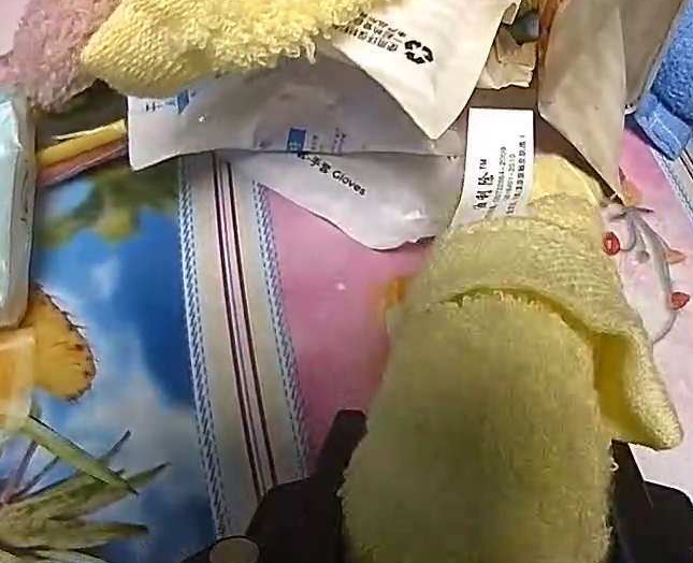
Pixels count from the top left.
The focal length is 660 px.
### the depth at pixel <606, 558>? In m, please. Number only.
0.077

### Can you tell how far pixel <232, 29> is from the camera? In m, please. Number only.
0.102

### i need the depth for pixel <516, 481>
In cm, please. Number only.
7.9

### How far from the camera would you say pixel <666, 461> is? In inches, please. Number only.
5.4

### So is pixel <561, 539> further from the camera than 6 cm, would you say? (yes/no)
yes

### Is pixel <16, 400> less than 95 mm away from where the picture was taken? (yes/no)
no

